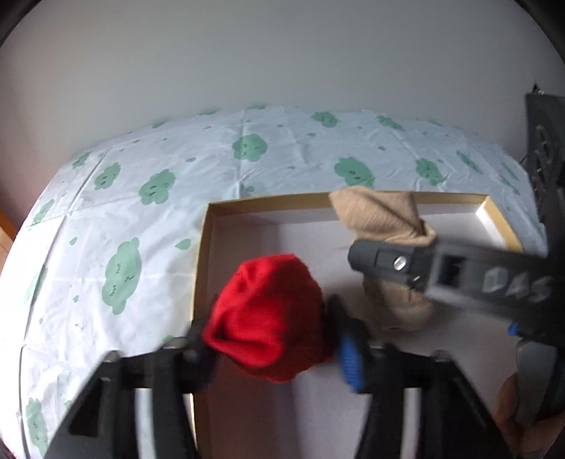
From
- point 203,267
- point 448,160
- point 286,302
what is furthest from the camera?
point 448,160

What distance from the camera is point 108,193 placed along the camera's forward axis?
0.219 m

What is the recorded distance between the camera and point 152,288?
0.143m

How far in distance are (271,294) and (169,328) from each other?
3.65 inches

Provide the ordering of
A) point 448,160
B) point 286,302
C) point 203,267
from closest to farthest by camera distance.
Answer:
point 286,302 → point 203,267 → point 448,160

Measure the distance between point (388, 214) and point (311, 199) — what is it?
71 mm

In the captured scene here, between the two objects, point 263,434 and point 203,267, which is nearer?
point 263,434

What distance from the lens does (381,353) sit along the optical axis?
0.067 m

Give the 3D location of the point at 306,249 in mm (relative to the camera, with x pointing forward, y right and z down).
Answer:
(168, 18, 15)

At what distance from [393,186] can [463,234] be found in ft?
0.312

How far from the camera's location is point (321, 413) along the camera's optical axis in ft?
0.310

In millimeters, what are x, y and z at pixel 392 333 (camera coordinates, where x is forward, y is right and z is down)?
(124, 73, 67)

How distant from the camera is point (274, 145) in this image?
0.874 feet

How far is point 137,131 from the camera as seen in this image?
0.340 meters

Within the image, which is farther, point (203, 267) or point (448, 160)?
point (448, 160)

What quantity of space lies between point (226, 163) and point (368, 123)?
0.250 meters

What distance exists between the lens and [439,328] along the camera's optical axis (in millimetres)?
124

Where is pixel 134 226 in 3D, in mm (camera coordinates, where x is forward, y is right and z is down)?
(183, -140, -5)

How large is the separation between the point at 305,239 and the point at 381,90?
0.367m

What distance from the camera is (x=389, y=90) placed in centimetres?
34.0

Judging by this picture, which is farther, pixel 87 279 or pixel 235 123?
pixel 235 123

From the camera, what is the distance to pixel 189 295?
0.141 metres

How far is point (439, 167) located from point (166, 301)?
1.177 ft
